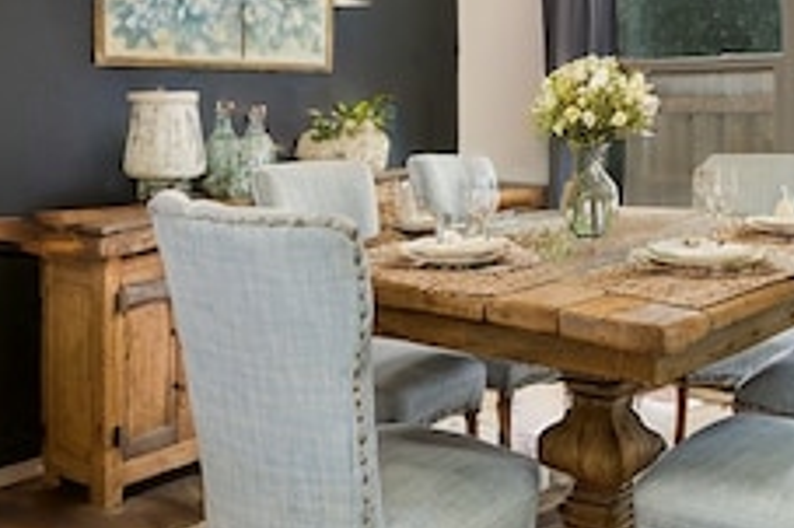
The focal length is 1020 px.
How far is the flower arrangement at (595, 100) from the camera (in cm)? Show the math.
Edge pixels: (533, 100), (659, 100)
Real size: about 30.3 cm
Size in the image = 659 - 533 = 126 px
Distance = focal length * real size / size in the image = 1020 * 30.3 / 126 = 245.3 cm
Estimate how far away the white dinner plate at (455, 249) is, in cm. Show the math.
Edge pixels: (398, 251), (510, 251)
Real size: about 23.8 cm
Size in the image = 510 - 398 = 112 px
Distance = focal length * real size / size in the image = 1020 * 23.8 / 112 = 216.8 cm
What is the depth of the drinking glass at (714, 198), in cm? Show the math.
Edge pixels: (710, 155), (714, 241)
Real size: about 22.5 cm
Size in the image = sqrt((714 - 710)^2 + (241 - 155)^2) = 86 px
Distance = focal length * real size / size in the image = 1020 * 22.5 / 86 = 266.9 cm
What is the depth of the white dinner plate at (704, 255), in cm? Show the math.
Edge pixels: (644, 251), (764, 259)
Real size: about 25.3 cm
Size in the image = sqrt((764 - 644)^2 + (259 - 251)^2) = 120 px
Distance = focal length * real size / size in the image = 1020 * 25.3 / 120 = 215.1 cm
